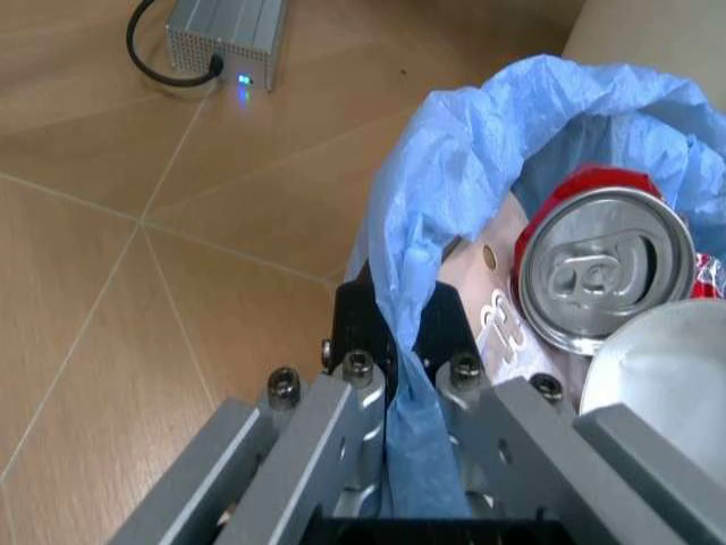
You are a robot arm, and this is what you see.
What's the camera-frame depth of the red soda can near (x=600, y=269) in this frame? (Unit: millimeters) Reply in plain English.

Seen from the camera, the red soda can near (x=600, y=269) lies at a depth of 123 mm.

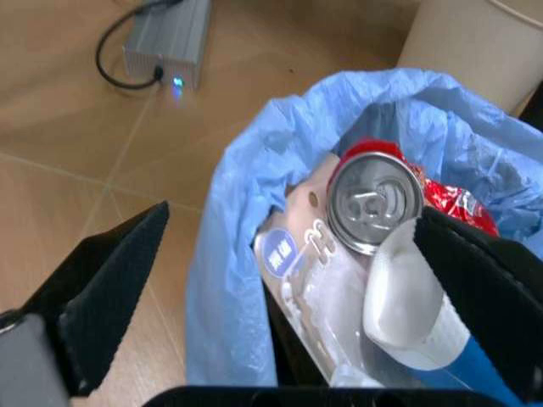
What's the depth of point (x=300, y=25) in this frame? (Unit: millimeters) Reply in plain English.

Seen from the camera, point (x=300, y=25) lies at a depth of 739 mm.

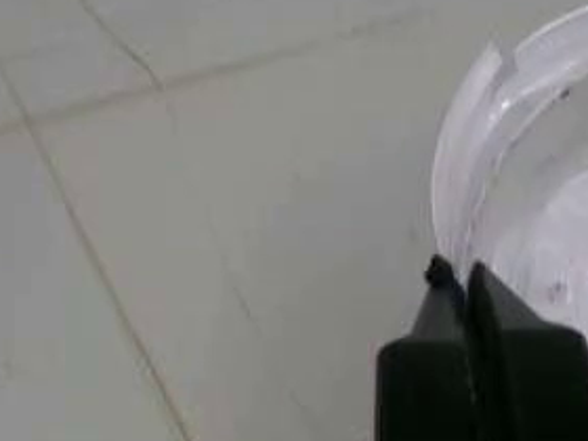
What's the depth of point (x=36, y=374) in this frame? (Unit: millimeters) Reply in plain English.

Seen from the camera, point (x=36, y=374) lies at a depth of 207 mm.

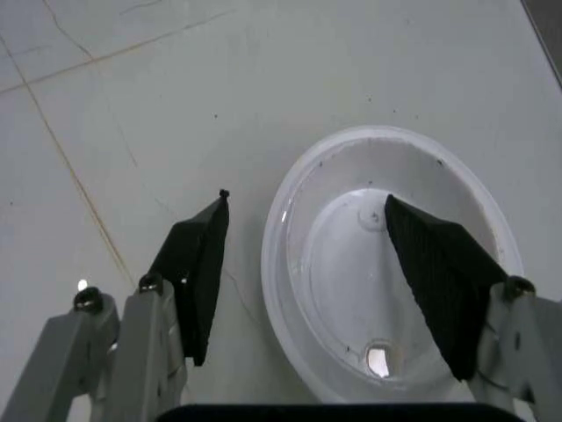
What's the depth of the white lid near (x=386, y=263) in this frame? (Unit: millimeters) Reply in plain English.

Seen from the camera, the white lid near (x=386, y=263) lies at a depth of 133 mm.

